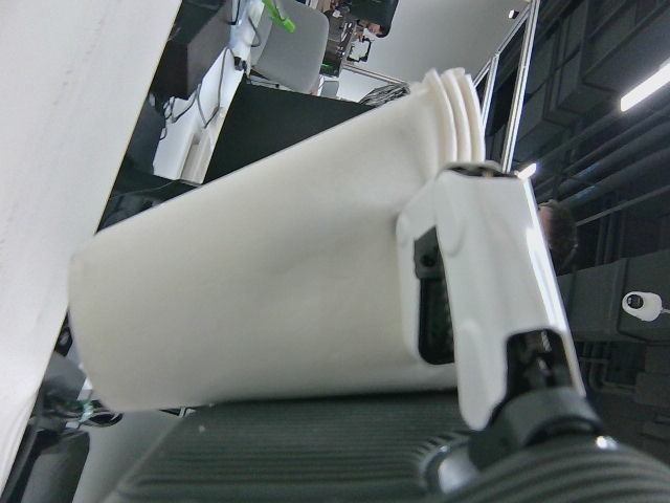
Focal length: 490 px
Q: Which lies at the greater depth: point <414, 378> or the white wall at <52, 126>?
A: The white wall at <52, 126> is the farther one.
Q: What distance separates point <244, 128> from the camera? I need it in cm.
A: It's roughly 79.4 centimeters from the lens.
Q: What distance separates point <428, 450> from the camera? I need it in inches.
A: 3.9 inches or so.
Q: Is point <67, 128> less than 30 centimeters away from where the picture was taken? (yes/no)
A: no
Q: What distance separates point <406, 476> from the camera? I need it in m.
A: Looks like 0.093 meters.
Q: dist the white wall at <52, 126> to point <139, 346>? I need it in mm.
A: It comes to 294 millimeters.
